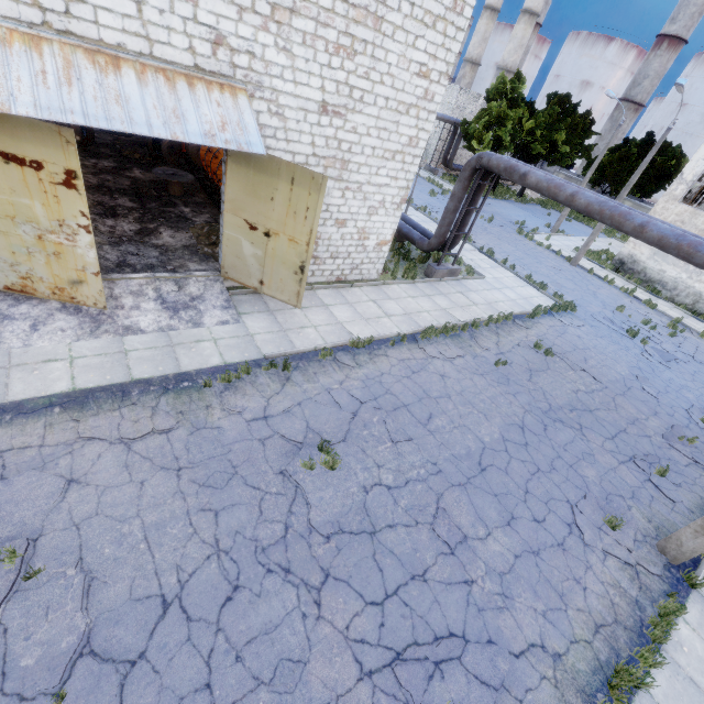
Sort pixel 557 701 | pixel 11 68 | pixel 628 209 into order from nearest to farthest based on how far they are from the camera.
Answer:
pixel 557 701
pixel 11 68
pixel 628 209

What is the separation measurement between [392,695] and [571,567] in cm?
444

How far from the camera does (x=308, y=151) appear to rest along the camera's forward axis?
390 inches

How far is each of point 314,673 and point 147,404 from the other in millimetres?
5553

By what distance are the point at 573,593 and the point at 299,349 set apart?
790 centimetres

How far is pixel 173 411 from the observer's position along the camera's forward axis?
24.0 ft

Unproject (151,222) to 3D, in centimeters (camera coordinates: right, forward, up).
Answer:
(-719, 1261, 463)

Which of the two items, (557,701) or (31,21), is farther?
(31,21)

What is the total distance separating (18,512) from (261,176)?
8.19 m

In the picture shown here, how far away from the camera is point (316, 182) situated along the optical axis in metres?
8.55

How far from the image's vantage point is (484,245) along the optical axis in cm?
2278

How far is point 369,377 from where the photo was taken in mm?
9789

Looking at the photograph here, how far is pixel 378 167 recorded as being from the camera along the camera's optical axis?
11.4 metres

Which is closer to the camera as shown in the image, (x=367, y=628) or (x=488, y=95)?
(x=367, y=628)

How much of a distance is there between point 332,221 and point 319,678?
37.0ft

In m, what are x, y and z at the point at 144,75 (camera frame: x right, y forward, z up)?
(-4.08, 6.92, 5.44)

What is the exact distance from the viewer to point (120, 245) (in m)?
10.9

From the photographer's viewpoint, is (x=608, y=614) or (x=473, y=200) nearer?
(x=608, y=614)

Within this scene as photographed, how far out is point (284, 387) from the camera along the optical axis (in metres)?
8.66

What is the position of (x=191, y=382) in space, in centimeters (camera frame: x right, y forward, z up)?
(-365, 803, -69)

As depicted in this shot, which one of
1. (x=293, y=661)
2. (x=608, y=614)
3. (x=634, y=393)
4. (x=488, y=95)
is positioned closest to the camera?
(x=293, y=661)

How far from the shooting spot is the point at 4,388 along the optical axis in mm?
6727

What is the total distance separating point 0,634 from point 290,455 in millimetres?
4437
